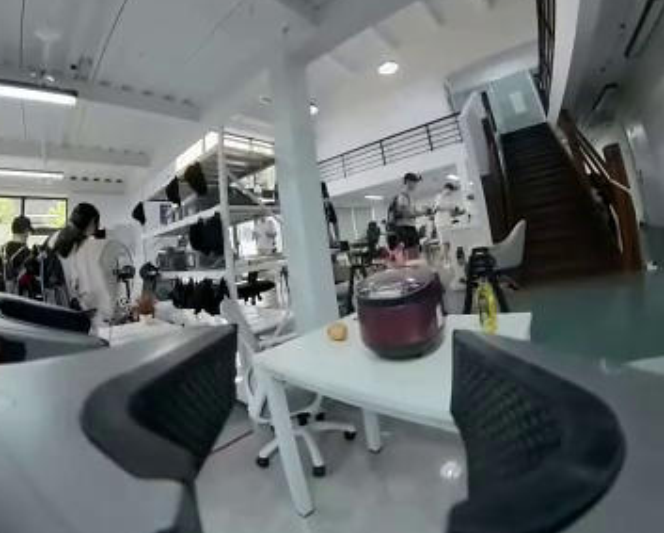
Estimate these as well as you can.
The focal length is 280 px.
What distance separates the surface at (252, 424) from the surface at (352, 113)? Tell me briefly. roughly 7.77 metres
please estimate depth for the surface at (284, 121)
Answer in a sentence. I'd estimate 1.88 metres.
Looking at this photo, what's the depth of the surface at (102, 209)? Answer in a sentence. It's roughly 4.69 metres from the lens.
